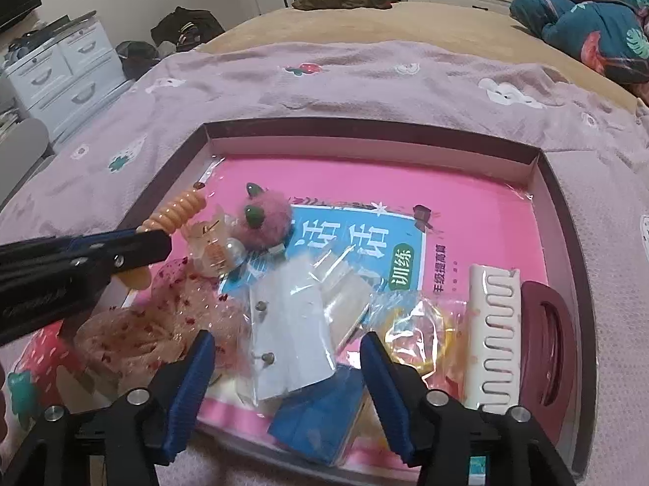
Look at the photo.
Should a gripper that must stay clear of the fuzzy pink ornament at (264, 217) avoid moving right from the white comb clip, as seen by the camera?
no
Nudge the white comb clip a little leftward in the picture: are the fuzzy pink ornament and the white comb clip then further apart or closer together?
closer together
